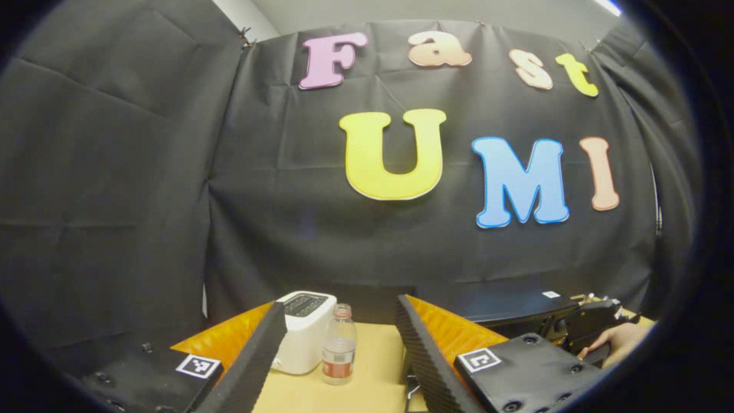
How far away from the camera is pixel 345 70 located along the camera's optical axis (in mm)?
878

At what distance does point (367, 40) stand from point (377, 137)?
615mm

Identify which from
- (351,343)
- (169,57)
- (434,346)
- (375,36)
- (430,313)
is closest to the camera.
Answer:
(434,346)

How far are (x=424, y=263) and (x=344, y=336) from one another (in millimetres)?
401

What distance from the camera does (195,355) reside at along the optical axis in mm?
63

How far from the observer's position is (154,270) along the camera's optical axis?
0.495 m

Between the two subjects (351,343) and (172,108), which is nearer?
(351,343)

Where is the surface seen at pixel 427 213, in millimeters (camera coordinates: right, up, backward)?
(187, -25, -743)

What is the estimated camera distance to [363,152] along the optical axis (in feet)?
2.580

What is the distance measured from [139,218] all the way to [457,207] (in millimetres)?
956

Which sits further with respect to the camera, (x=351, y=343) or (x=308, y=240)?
(x=308, y=240)

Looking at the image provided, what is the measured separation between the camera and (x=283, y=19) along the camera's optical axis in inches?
68.37

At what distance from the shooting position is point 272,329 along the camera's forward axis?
113 millimetres

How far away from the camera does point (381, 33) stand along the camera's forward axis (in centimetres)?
88.7

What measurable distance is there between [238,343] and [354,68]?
3.506 feet

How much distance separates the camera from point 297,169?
802 mm

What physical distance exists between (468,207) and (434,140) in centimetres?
26.5

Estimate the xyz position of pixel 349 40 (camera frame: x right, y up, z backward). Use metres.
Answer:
(-0.048, 0.888, -0.907)

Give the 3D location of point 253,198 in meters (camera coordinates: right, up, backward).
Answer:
(-0.388, 0.027, -0.781)

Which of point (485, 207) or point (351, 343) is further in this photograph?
point (485, 207)

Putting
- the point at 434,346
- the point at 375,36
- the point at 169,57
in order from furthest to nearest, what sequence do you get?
the point at 375,36 > the point at 169,57 > the point at 434,346

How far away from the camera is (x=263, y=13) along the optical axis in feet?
5.281

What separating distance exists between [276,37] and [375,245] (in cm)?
134.0
